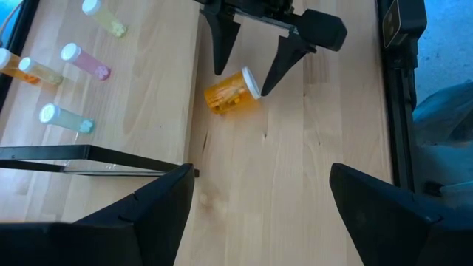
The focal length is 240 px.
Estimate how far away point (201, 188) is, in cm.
32.9
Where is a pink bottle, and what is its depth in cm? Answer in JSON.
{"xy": [75, 55], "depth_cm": 32.3}
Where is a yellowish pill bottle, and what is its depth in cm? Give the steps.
Position in the image: (235, 91)
Opposite edges: (207, 104), (255, 81)
Span in the image = sqrt((255 - 207)^2 + (104 - 81)^2) = 53 px
True span: about 7.1 cm
Depth = focal length * true span / span in the image = 240 * 7.1 / 53 = 32.2 cm
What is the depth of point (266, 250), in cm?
28.5
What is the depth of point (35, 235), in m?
0.03
